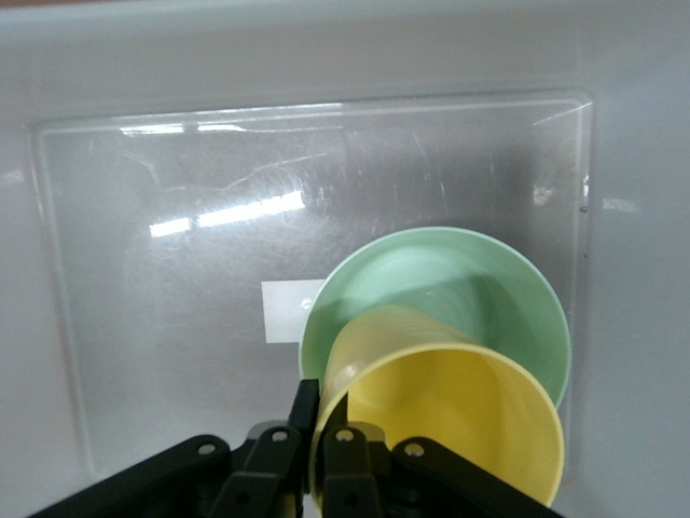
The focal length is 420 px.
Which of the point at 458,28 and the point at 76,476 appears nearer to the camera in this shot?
the point at 458,28

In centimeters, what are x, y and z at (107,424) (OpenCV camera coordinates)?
(-14.5, 9.7, 24.9)

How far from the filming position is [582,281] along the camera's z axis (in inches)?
8.78

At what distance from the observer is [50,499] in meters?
0.236

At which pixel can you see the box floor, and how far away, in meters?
(163,325), 0.238 meters

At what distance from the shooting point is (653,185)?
0.178 m

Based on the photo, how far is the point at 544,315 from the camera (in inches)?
7.64

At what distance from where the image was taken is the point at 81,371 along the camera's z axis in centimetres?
24.4

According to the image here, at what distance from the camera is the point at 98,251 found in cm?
23.2

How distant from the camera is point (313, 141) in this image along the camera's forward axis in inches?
8.56

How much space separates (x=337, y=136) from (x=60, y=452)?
24.1 centimetres

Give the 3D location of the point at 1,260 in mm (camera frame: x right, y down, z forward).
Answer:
(-175, -2, 209)

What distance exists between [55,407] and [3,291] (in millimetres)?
75

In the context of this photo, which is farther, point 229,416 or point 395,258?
point 229,416

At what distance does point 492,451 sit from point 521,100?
165 mm

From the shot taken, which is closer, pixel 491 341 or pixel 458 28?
pixel 458 28

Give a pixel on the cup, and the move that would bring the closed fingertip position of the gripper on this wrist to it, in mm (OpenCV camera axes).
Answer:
(454, 421), offset (58, 9, 24)

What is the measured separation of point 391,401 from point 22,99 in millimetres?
226

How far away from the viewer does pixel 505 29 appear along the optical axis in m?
0.138

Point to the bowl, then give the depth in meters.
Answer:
(454, 282), 0.224 meters
